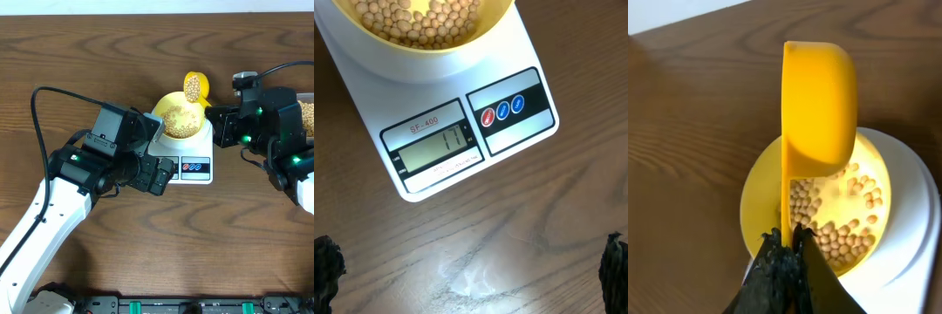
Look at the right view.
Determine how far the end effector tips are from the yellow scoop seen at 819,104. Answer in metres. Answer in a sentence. I estimate 0.055 metres.
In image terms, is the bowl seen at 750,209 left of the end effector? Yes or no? Yes.
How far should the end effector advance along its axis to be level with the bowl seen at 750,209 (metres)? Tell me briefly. 0.121 metres along the approach axis.
